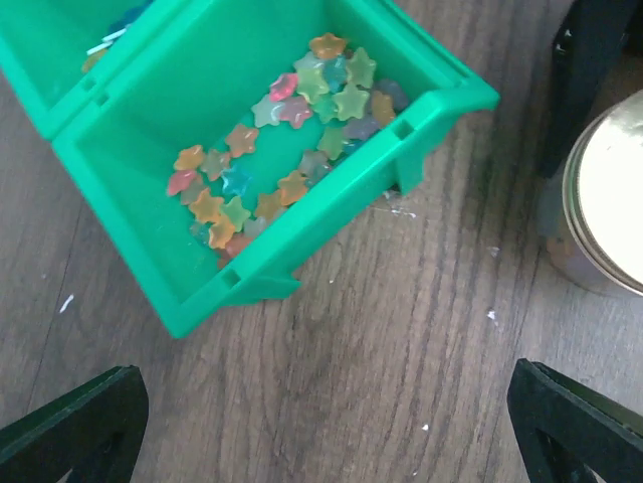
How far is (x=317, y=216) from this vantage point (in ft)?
0.507

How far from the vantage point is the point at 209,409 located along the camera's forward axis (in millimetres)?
237

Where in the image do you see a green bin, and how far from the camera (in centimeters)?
[286, 233], 15.6 centimeters

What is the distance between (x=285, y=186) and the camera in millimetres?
234

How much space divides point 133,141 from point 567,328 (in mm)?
246

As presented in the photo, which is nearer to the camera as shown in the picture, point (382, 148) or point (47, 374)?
point (382, 148)

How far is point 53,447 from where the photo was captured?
0.065 meters

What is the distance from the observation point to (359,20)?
20.3 centimetres

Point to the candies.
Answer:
(312, 164)

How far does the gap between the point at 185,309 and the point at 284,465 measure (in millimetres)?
121

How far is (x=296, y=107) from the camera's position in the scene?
241 millimetres

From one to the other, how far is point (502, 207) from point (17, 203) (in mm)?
340

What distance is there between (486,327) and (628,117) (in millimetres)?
113

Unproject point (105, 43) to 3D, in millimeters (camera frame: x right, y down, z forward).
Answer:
(-155, -142, 274)

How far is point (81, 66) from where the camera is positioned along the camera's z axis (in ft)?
0.892

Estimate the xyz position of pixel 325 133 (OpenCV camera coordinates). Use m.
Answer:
(0.000, -0.067, 0.236)

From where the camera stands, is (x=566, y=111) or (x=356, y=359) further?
(x=356, y=359)

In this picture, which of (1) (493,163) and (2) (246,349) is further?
(2) (246,349)

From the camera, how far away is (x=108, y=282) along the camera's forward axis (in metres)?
0.266
